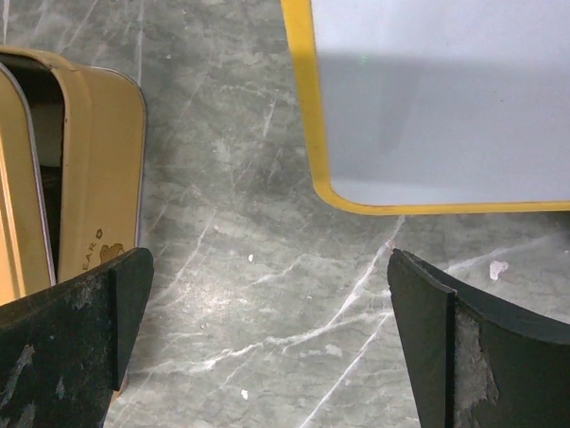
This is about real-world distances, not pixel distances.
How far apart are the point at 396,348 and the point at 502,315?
129 mm

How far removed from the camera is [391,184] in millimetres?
148

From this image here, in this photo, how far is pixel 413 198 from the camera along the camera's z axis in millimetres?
156

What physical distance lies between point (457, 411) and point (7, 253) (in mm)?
144

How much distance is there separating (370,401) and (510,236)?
106mm

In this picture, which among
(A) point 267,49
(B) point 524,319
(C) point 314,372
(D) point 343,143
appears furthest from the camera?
(C) point 314,372

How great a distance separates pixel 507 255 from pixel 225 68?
15.5cm

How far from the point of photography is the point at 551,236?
0.18 metres

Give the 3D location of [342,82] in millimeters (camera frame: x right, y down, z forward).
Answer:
(15, -33, 103)

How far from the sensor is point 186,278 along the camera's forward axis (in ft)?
0.69

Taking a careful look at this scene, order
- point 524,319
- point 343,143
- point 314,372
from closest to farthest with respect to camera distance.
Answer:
point 524,319
point 343,143
point 314,372

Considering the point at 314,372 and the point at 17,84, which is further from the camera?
the point at 314,372

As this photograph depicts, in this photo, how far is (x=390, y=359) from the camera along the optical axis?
20.4 cm

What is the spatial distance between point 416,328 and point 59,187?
129 millimetres

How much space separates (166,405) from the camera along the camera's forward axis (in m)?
0.23

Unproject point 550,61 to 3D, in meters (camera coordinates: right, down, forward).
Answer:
(0.061, -0.035, 0.093)

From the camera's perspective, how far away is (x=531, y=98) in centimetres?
10.4

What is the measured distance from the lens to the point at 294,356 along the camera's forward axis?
21.1 cm

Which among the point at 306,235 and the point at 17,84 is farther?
the point at 306,235

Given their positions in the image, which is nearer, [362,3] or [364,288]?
[362,3]

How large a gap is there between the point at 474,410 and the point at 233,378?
157 mm

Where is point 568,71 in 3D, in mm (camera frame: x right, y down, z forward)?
(67, -34, 96)

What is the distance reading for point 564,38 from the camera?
0.09 meters
